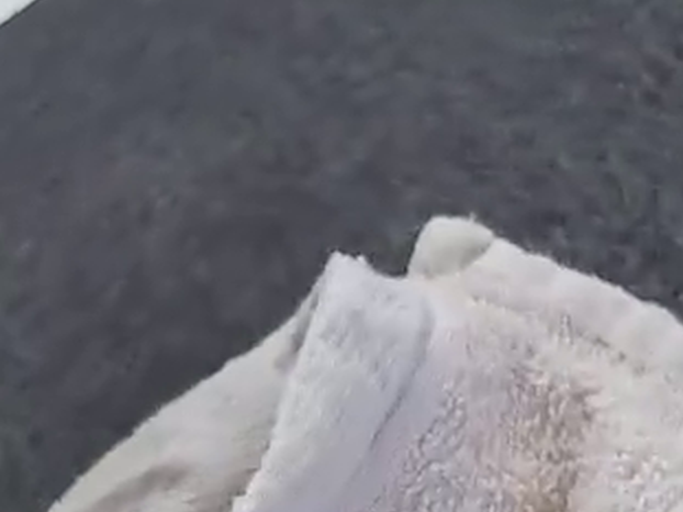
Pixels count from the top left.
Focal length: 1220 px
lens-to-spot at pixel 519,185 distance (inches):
10
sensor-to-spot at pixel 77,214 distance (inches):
12
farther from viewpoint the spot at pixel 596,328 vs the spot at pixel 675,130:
spot at pixel 675,130
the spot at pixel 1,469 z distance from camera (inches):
10
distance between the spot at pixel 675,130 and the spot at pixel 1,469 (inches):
7
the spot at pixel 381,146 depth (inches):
11
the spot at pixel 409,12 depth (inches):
13
